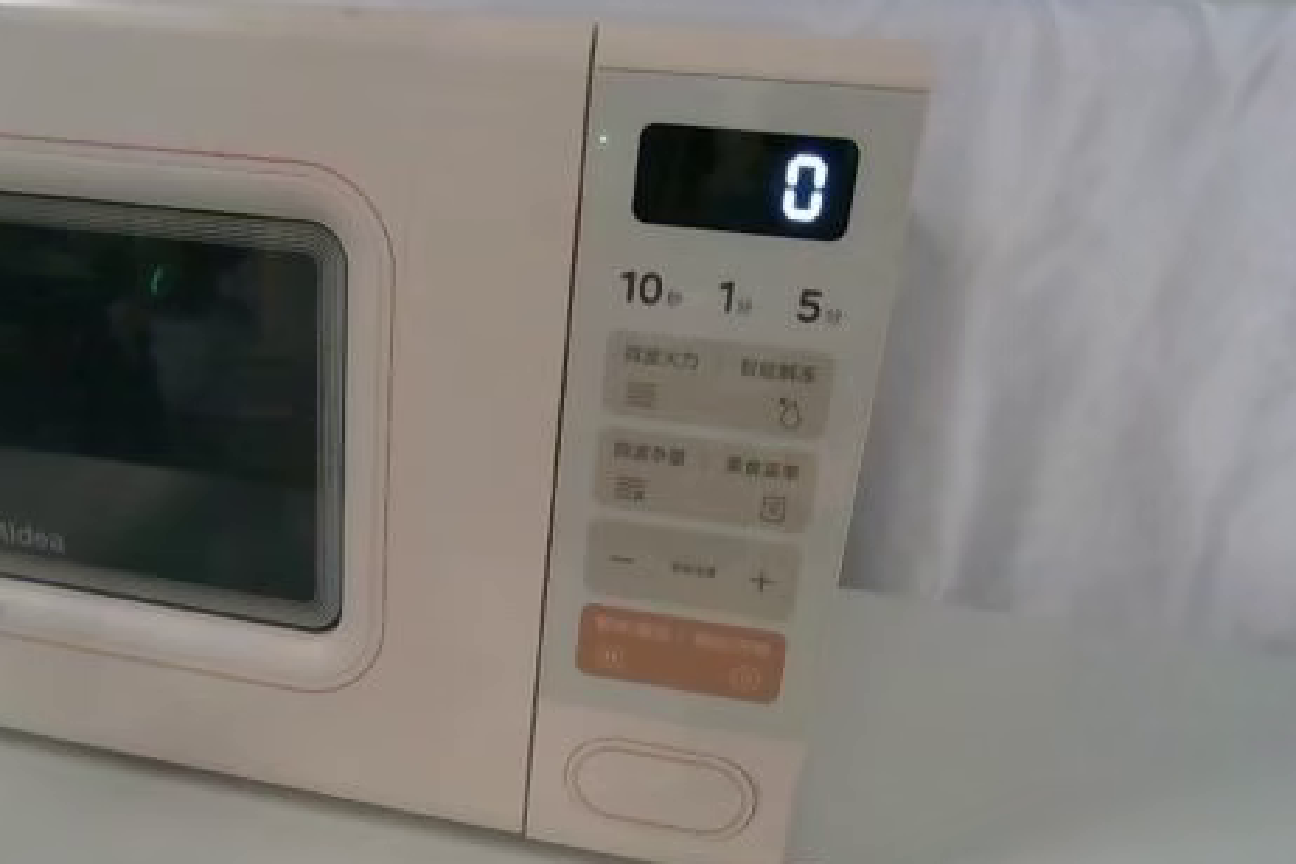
Operator: Along whichever side is longest, how long is the button?
A: 0.029 metres B: 0.015 metres C: 0.115 metres D: 0.058 metres
Robot: D: 0.058 metres
